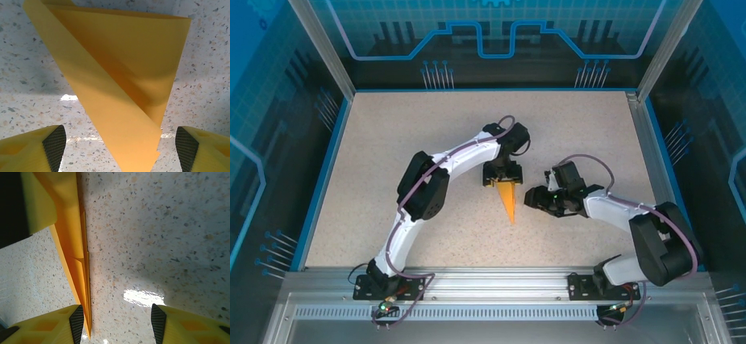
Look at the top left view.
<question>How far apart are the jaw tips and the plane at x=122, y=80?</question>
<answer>The fingertips are 3.3 cm from the plane at x=122, y=80.</answer>
